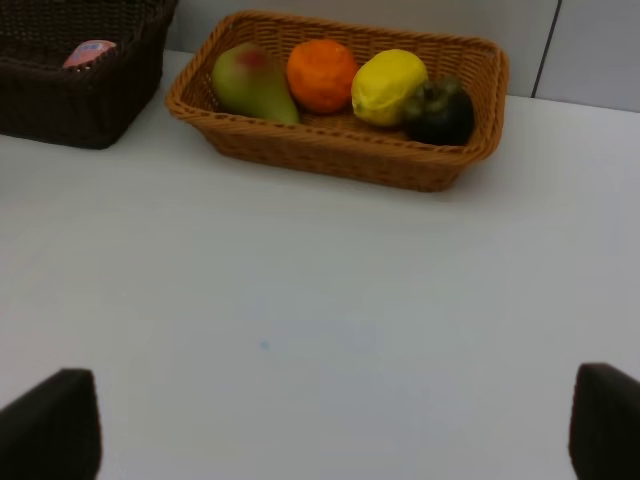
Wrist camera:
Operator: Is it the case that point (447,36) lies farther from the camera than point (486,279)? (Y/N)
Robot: Y
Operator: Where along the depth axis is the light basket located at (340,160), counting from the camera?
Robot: 0.534 m
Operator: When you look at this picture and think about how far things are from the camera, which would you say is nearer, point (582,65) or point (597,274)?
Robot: point (597,274)
